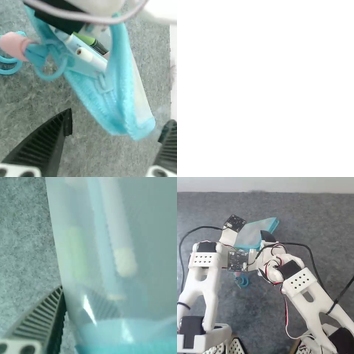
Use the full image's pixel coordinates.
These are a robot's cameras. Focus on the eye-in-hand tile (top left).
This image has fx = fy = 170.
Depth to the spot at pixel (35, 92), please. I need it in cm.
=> Around 22.6 centimetres
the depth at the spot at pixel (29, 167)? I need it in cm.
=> Around 7.7 centimetres
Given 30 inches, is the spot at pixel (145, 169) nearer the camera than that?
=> Yes
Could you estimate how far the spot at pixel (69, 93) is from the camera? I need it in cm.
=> Around 26.2 centimetres
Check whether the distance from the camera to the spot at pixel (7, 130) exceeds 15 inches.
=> No
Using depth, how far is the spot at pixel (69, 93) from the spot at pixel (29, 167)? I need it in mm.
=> Around 187 millimetres
